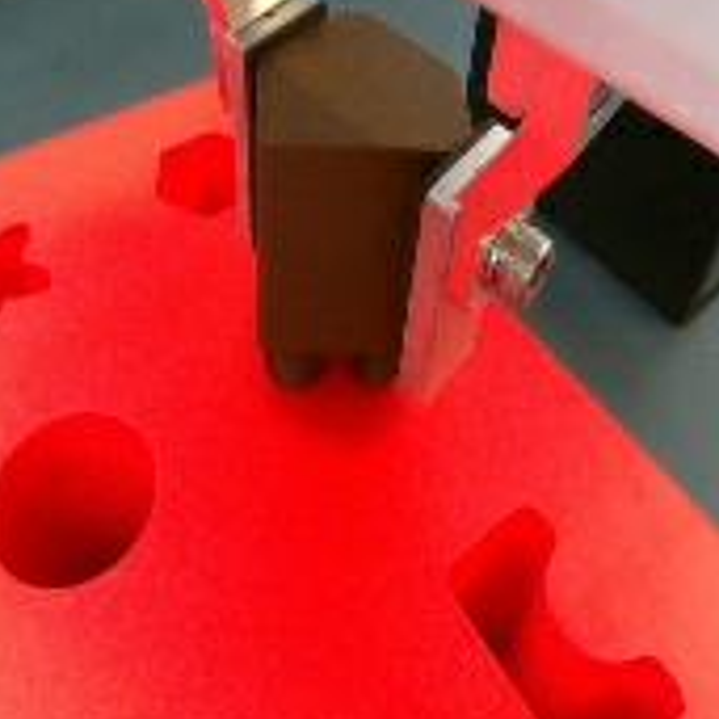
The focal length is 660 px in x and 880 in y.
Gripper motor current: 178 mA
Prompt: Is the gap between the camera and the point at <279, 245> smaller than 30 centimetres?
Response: yep

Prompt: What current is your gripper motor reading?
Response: Your gripper motor current is reading 178 mA.

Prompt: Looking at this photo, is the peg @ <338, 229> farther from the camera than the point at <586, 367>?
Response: nope

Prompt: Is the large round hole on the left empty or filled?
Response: Empty

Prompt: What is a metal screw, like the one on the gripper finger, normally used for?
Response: Fastening parts together

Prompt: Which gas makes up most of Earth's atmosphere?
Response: Nitrogen

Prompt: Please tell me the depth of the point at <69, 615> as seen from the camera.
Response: 12 centimetres

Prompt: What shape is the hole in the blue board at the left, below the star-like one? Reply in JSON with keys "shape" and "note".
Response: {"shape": "round", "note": "The board is red, not blue."}

